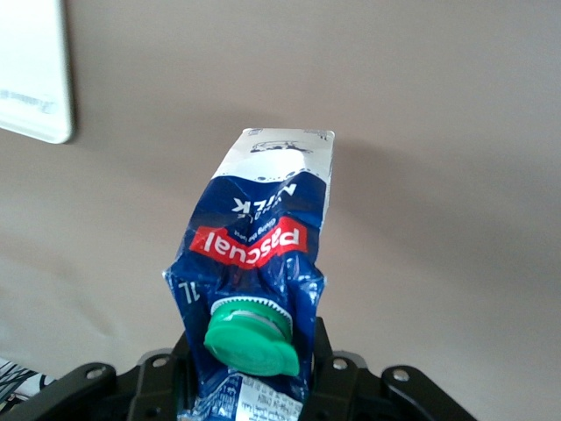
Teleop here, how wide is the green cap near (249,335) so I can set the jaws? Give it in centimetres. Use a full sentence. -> Measured across, the green cap near (249,335) comes to 3.0 centimetres.
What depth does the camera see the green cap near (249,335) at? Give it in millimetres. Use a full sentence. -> The camera is separated from the green cap near (249,335) by 112 millimetres.
